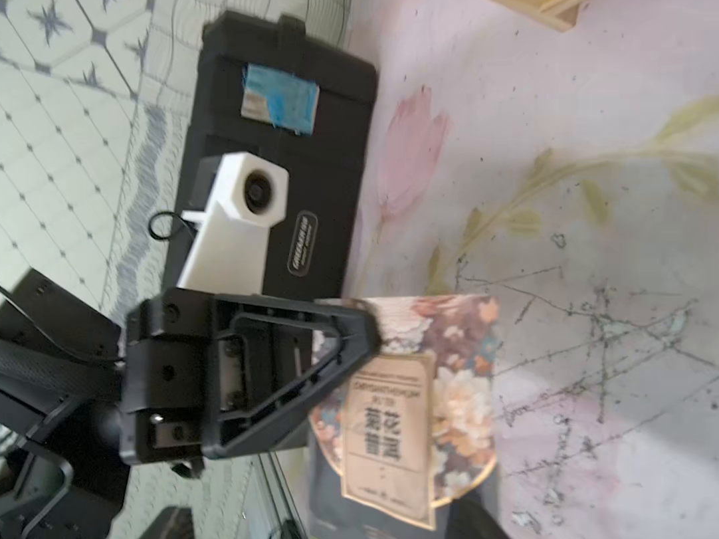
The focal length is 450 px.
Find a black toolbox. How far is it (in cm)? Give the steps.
Position in the image: (323, 159)
Endpoints: (186, 140), (363, 169)
Apparent span = √((363 - 186)² + (169 - 140)²) = 179 px
Real span ≈ 17.8 cm
Depth = focal length · real span / apparent span = 450 · 17.8 / 179 = 44.7 cm
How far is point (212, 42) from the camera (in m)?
0.417
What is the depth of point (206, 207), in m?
0.234
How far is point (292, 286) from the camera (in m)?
0.452
